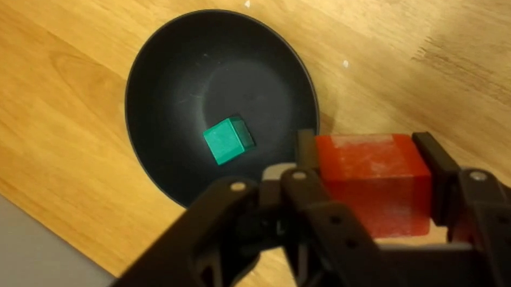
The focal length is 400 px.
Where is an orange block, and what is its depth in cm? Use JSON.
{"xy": [375, 186], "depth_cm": 13.9}
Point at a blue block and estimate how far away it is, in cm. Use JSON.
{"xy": [226, 140], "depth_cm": 36.4}
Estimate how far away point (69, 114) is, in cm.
44.2
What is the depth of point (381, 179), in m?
0.14
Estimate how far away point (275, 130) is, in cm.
37.7
